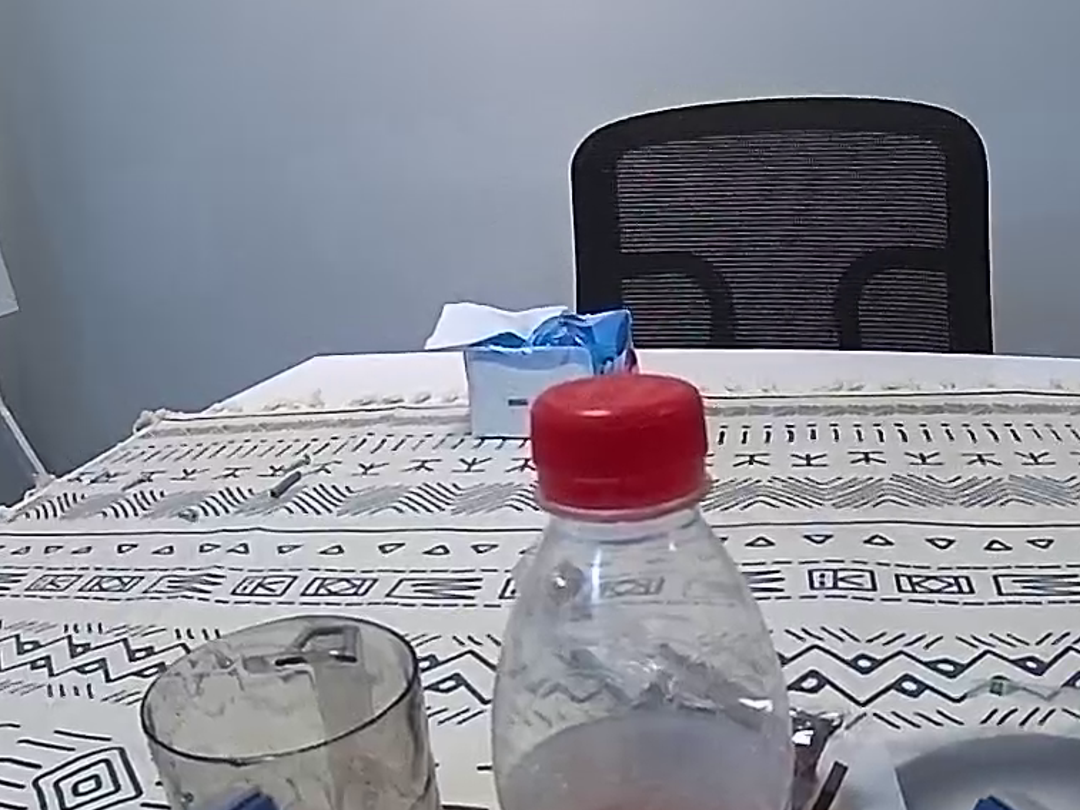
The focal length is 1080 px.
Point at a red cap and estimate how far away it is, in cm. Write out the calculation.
Location: (619, 438)
Endpoints: (530, 453), (707, 437)
Apparent size = sqrt((707 - 530)**2 + (453 - 437)**2) = 178 px
True size ~ 3.2 cm
Depth = focal length * true size / apparent size = 1080 * 3.2 / 178 = 19.4 cm
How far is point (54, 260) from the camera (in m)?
2.033
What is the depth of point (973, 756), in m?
0.363
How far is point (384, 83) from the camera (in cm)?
175.1
